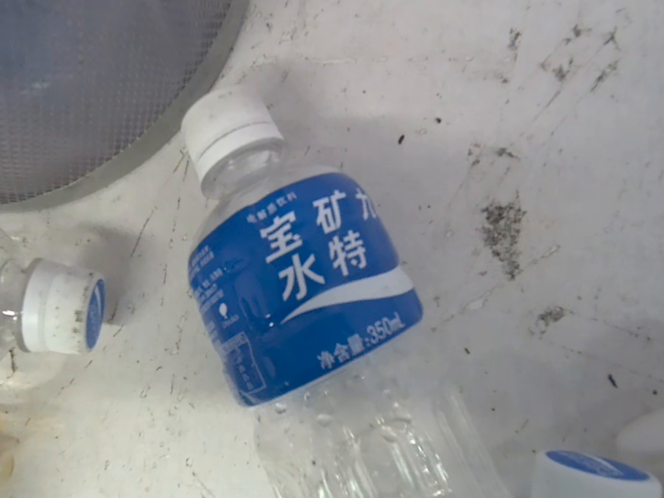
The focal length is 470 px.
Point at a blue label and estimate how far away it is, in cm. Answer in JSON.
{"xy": [300, 285], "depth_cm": 12.1}
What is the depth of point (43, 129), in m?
0.146
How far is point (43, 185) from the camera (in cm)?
17.9
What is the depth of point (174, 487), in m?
0.183
